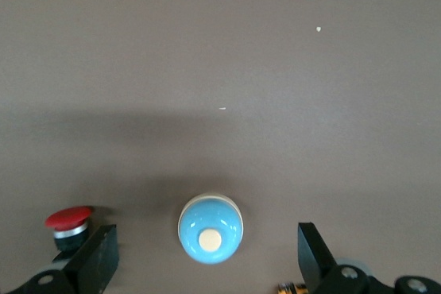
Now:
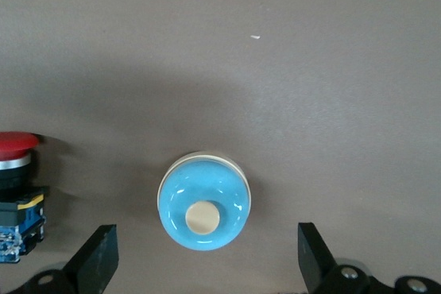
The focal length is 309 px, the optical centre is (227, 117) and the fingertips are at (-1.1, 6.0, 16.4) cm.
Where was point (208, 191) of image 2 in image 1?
[210, 220]
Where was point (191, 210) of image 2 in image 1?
[201, 237]
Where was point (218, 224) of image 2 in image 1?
[221, 242]
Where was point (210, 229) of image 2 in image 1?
[216, 246]
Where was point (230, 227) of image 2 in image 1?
[231, 242]
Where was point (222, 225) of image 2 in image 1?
[225, 242]
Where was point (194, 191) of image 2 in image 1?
[201, 222]
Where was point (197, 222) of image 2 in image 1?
[207, 243]
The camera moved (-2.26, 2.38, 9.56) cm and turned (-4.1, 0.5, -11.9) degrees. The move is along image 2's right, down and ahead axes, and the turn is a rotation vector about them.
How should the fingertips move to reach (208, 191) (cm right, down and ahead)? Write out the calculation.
Match in image 1: (210, 220)
Lens distortion: small
Without the rotation = (210, 220) rotated by (4.1, -0.5, 11.9) degrees = (189, 190)
Disparity in x = 189 − 208 = -19 px
Pixels from centre = 189 − 227 = -38 px
Depth = (focal length × move right − pixels from centre × move ahead) ÷ disparity = (309 × (-2.26) − (-38) × 9.56) ÷ (-19) = (-698.34 − (-363.28)) ÷ (-19) = -335.06 ÷ (-19) = 17.6 cm
Right of the camera = (x − centre x) × depth ÷ focal length = (208 − 227) × 17.6 ÷ 309 = -1.1 cm
Down from the camera = (y − centre y) × depth ÷ focal length = (191 − 117) × 17.6 ÷ 309 = 4.2 cm
From the fingertips = (right, down, depth) − fingertips = (-1.1, 4.2, 17.6) − (-1.1, 6.0, 16.4) = (0.0, -1.8, 1.2) cm
If I closed now, would that point be between the fingertips? maybe
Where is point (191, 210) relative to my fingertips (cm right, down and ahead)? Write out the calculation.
Match in image 1: (201, 237)
Lens distortion: small
Without the rotation = (201, 237) rotated by (4.1, -0.5, 11.9) degrees = (178, 205)
Disparity in x = 178 − 191 = -13 px
Pixels from centre = 178 − 227 = -49 px
Depth = (focal length × move right − pixels from centre × move ahead) ÷ disparity = (309 × (-2.26) − (-49) × 9.56) ÷ (-13) = (-698.34 − (-468.44)) ÷ (-13) = -229.9 ÷ (-13) = 17.7 cm
Right of the camera = (x − centre x) × depth ÷ focal length = (191 − 227) × 17.7 ÷ 309 = -2.1 cm
Down from the camera = (y − centre y) × depth ÷ focal length = (210 − 117) × 17.7 ÷ 309 = 5.3 cm
From the fingertips = (right, down, depth) − fingertips = (-2.1, 5.3, 17.7) − (-1.1, 6.0, 16.4) = (-1.0, -0.7, 1.3) cm
If I closed now, would that point be between the fingertips? maybe
